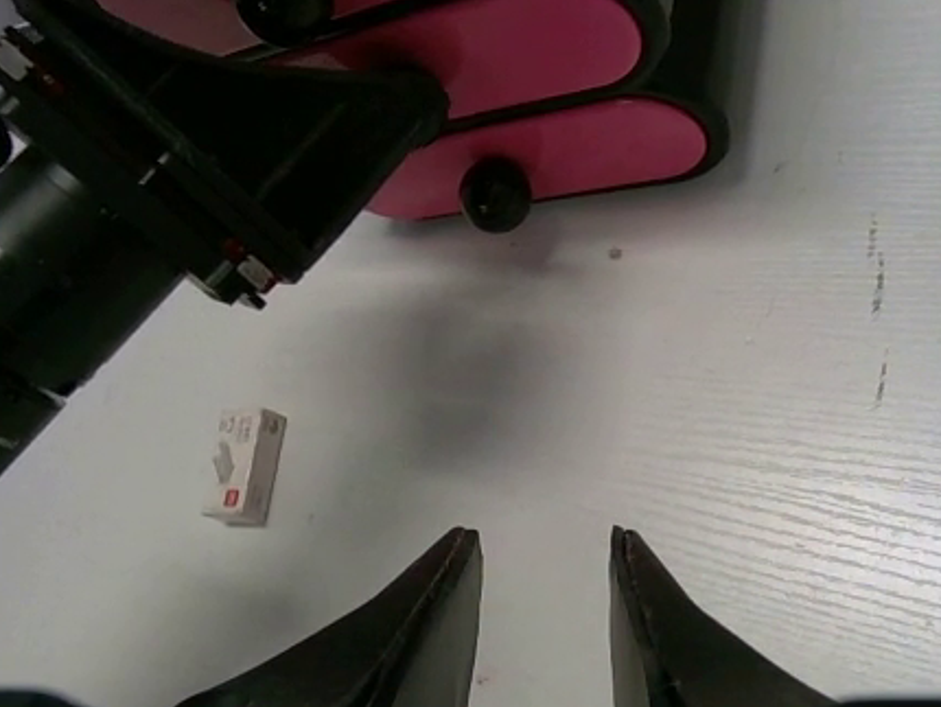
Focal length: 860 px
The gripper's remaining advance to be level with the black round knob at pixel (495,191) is 22.1 cm.
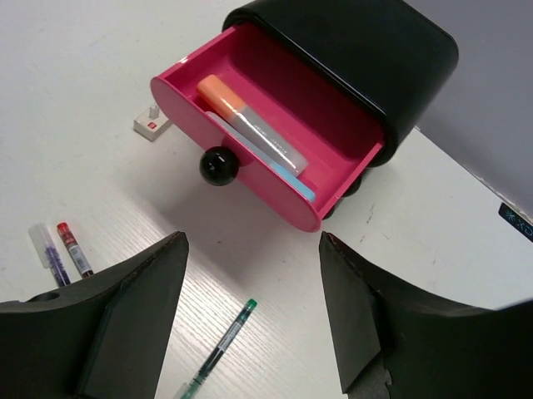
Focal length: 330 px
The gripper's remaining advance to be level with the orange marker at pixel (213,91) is 17.0 cm.
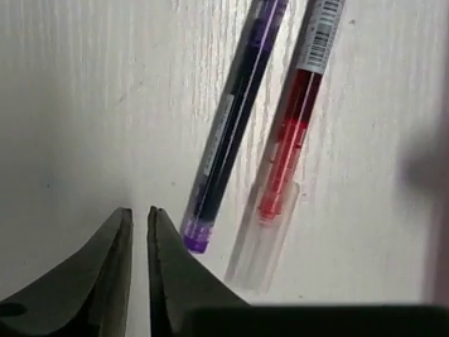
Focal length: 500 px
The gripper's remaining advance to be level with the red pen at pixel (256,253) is 1.2 cm.
